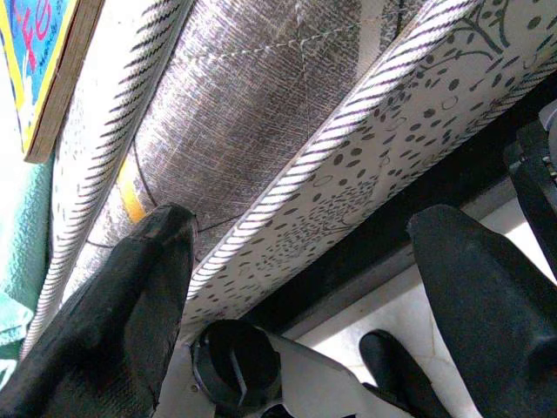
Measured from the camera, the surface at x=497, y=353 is 0.07 m away.
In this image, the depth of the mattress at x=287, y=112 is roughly 0.12 m.
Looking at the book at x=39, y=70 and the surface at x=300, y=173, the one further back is the book at x=39, y=70.
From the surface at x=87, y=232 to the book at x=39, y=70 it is 0.09 m.
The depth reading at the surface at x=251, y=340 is 0.28 m.
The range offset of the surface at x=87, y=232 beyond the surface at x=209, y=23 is 0.07 m.
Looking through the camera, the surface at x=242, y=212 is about 0.16 m away.
